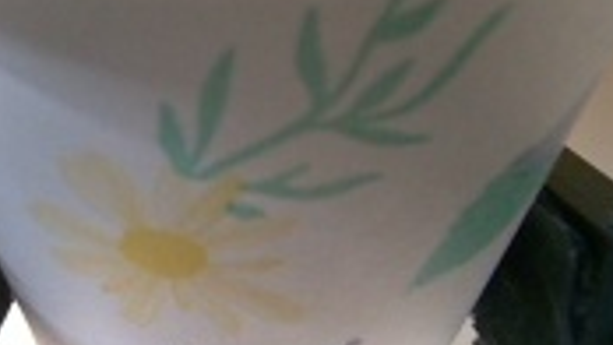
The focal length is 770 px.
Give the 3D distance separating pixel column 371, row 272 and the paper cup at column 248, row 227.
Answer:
0.5in.
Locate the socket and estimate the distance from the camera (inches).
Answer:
I can't find the socket in this picture.
